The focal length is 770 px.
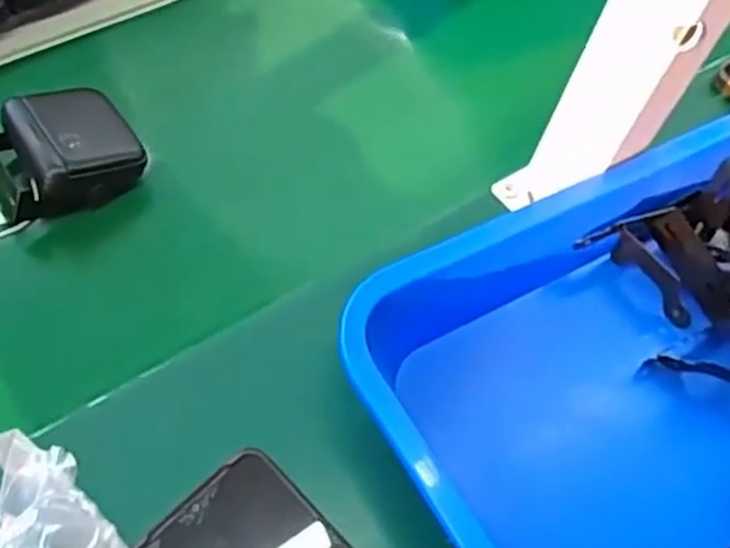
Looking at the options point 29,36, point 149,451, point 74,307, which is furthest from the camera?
point 29,36

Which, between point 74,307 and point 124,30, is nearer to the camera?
point 74,307

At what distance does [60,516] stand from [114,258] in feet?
0.80

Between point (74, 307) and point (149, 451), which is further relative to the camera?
point (74, 307)

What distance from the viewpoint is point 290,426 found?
1.380 feet

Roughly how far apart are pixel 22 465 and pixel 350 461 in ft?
0.64

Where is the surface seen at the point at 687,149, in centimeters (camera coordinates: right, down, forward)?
(17.6, -7.1, 45.4)

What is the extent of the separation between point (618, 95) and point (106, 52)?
0.34 metres

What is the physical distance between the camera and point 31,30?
0.49m

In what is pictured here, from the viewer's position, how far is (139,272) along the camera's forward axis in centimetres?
46.1

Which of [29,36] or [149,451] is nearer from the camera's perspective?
[149,451]

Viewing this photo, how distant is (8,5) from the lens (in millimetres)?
465

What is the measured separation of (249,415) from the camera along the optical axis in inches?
16.27

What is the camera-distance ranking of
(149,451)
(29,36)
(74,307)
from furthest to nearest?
1. (29,36)
2. (74,307)
3. (149,451)

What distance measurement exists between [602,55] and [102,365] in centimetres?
30.8

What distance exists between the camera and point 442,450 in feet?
1.30

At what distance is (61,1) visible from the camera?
1.612 feet

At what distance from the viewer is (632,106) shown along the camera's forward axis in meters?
0.40

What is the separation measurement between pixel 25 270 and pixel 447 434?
244 mm

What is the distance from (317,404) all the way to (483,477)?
8.9 centimetres

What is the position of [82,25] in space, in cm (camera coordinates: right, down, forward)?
(-20.2, -17.7, 51.6)

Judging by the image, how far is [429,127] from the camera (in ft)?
1.78

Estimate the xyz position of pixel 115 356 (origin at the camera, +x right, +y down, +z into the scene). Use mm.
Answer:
(-140, 47, 429)
